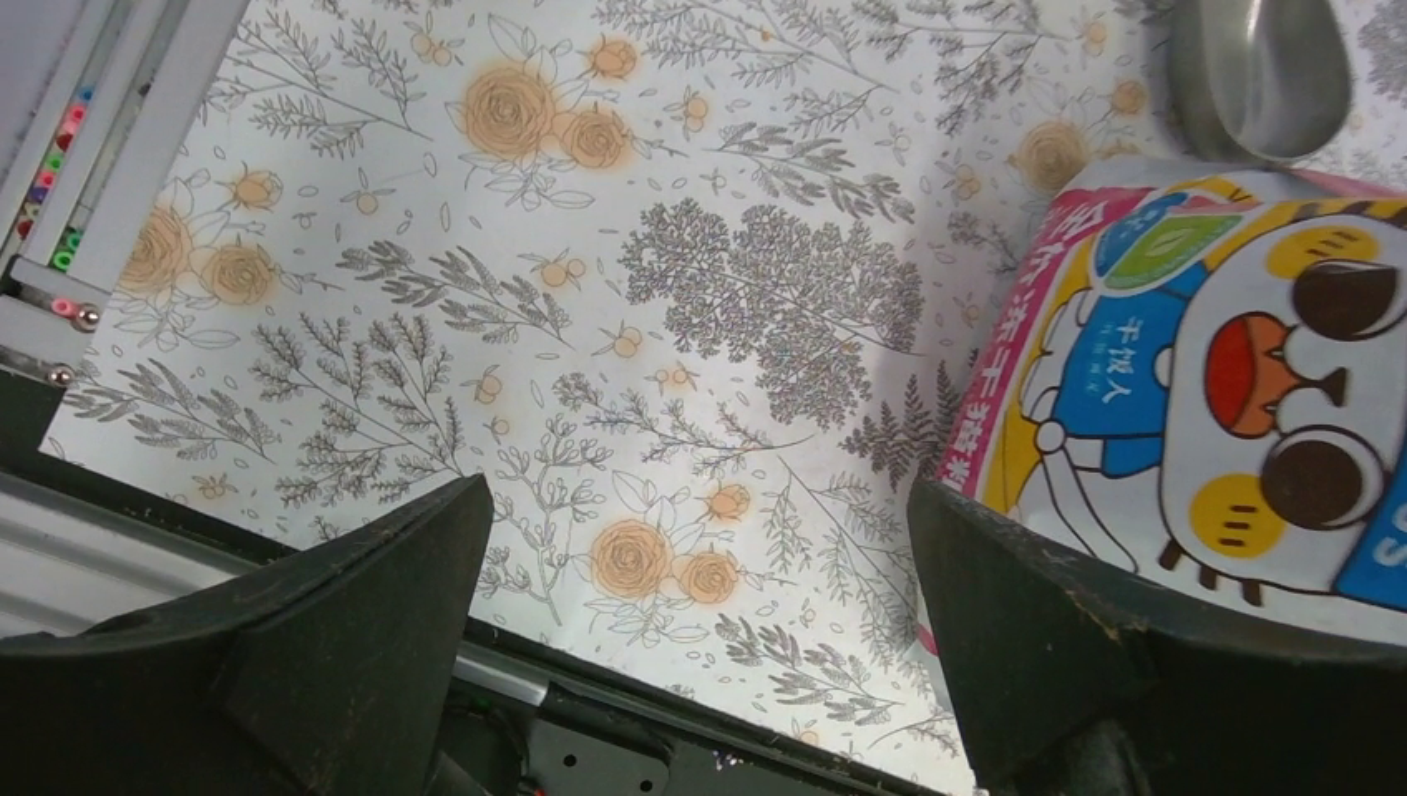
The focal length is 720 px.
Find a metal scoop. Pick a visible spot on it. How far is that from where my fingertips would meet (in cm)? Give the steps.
Where the fingertips would meet: at (696, 495), depth ≈ 14.9 cm
Metal scoop: at (1263, 78), depth ≈ 38.3 cm
Ahead = object depth - fingertip depth = 38.3 - 14.9 = 23.4 cm
Right of the fingertips ≈ 30.4 cm
Down from the fingertips ≈ -19.6 cm
Total distance = √(ahead² + right² + down²) = √(23.4² + 30.4² + (-19.6)²) = 43.1 cm
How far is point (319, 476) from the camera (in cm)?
32.8
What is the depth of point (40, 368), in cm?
31.3
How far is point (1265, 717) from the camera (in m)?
0.056
